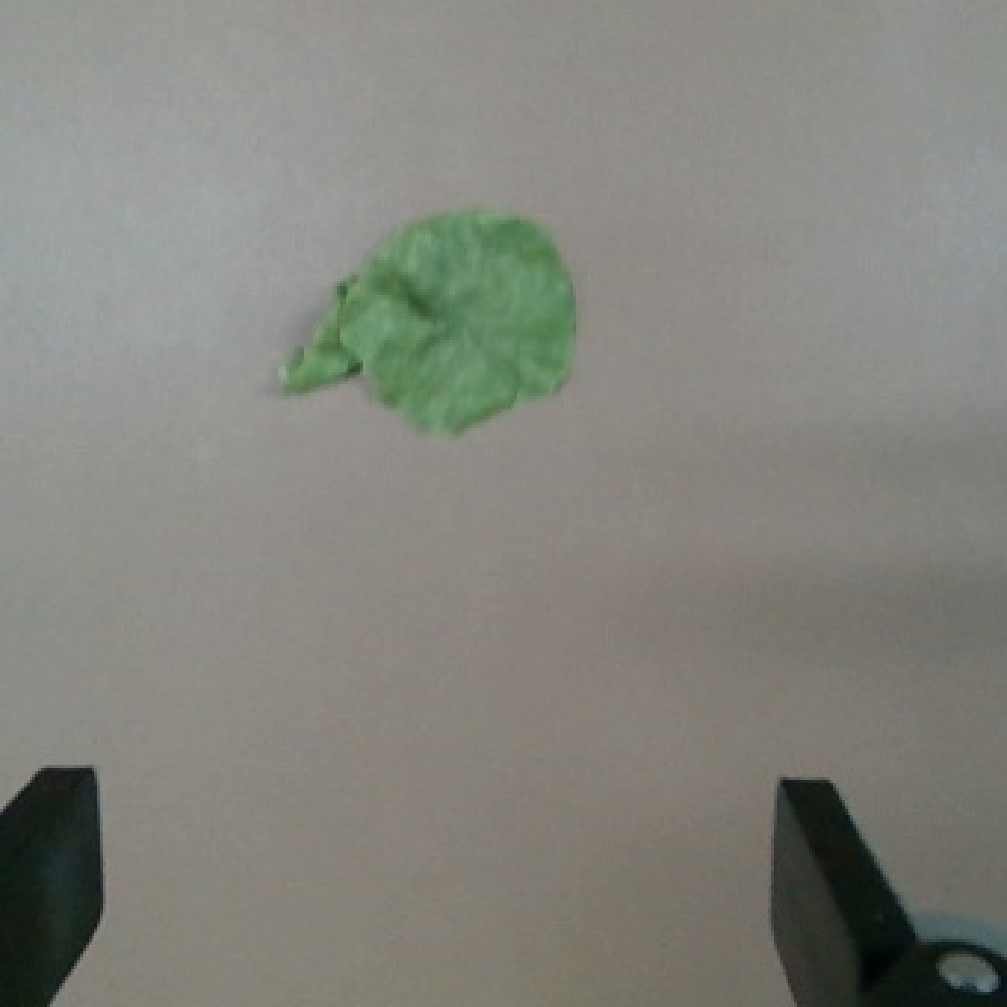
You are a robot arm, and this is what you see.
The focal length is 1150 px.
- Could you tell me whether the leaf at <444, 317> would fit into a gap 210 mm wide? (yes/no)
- Yes.
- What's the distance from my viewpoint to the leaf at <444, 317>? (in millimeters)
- Around 558 mm.
